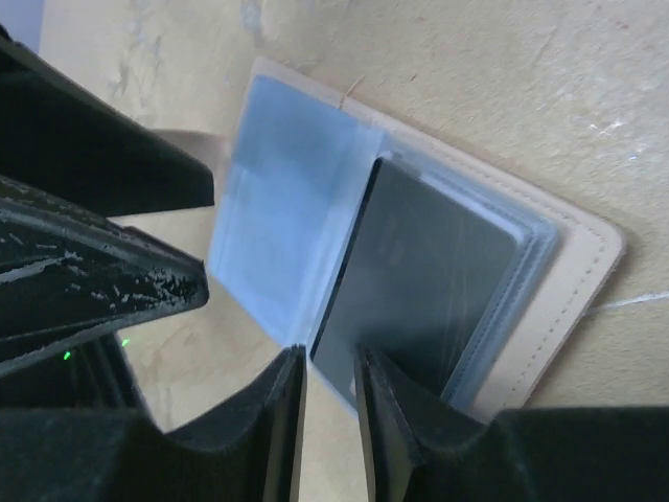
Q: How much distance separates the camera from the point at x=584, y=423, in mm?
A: 34
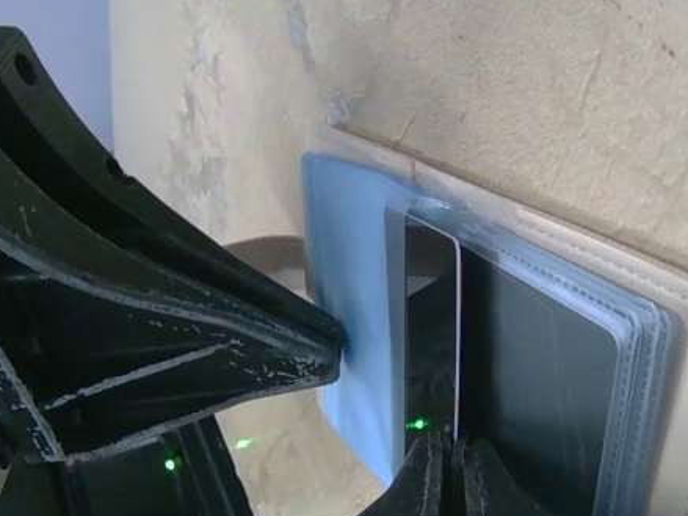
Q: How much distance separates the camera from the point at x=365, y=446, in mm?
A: 216
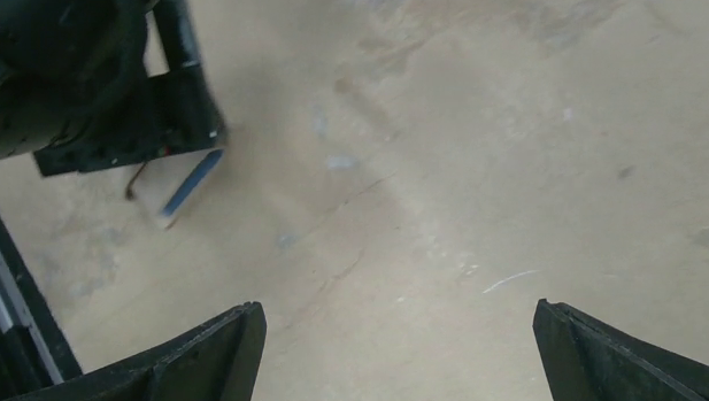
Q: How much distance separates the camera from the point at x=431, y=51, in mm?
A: 366
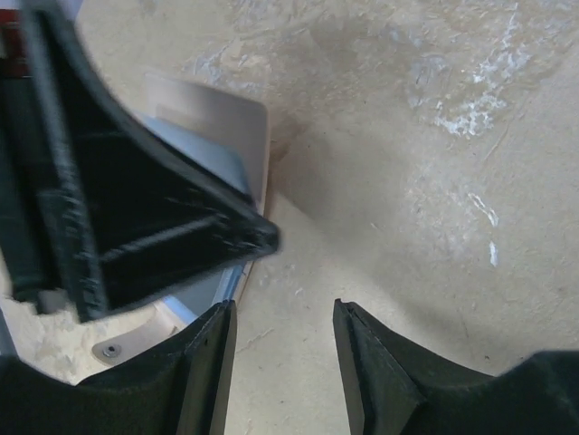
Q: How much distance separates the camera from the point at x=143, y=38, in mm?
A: 320
